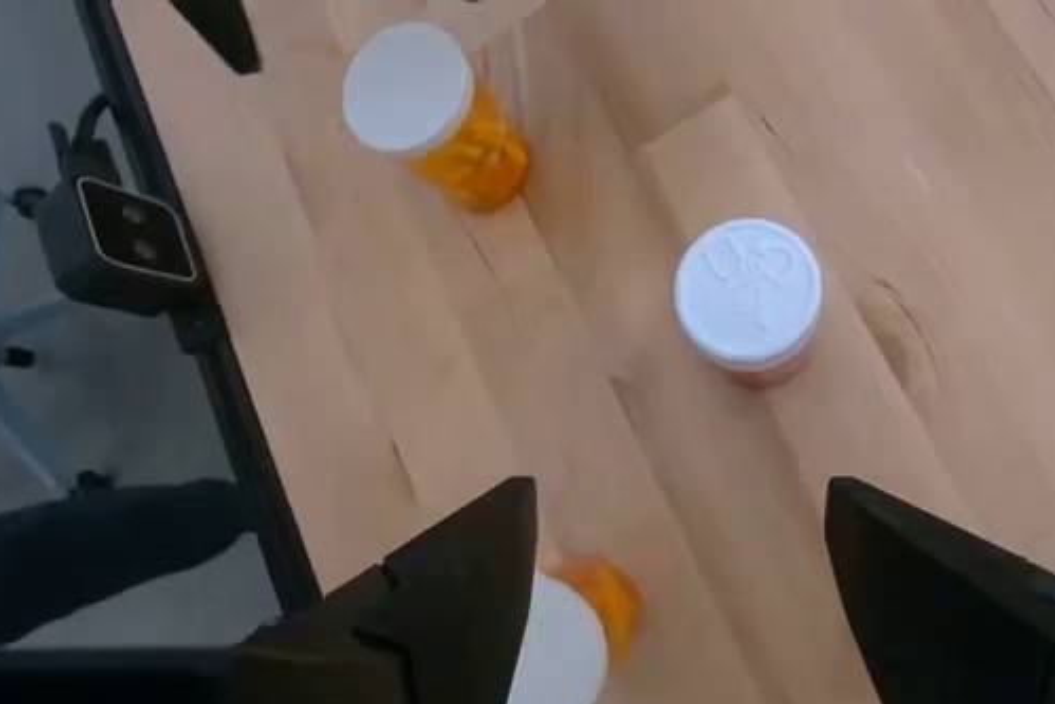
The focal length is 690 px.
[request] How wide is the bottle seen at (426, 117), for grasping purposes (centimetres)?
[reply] 3.6 centimetres
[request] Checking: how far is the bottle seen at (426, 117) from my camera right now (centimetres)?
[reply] 22.1 centimetres
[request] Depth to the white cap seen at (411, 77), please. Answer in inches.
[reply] 8.8 inches
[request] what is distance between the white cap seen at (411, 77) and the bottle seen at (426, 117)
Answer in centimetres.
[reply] 1.5 centimetres
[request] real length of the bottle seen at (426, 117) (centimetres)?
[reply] 7.4 centimetres
